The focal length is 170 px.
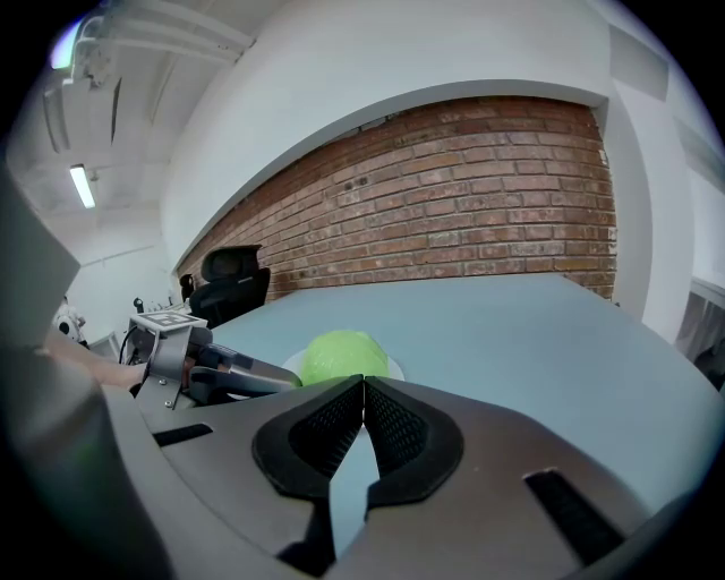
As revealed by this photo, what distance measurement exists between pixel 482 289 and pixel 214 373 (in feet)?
1.896

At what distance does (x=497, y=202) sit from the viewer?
1.514 ft

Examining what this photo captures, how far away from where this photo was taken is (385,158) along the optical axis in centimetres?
56.8

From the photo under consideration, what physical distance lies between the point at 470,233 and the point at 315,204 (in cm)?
68.4

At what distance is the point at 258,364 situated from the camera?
141mm

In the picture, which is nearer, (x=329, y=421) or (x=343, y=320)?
(x=329, y=421)

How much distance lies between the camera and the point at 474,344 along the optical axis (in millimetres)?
240

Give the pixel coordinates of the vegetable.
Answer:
[343,354]

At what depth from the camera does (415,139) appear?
0.503 meters

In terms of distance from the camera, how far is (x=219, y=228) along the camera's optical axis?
1196mm

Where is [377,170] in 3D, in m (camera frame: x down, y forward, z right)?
(-0.477, 0.597, 0.053)

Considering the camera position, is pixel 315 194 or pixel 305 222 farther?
pixel 305 222

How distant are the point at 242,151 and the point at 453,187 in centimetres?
109.9

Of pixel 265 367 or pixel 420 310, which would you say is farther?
pixel 420 310

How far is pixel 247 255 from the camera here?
0.699 meters

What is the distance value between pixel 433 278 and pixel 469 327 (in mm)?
378

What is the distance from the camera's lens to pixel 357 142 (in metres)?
0.585

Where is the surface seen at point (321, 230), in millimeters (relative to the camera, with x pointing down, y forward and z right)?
(-288, 783, -209)
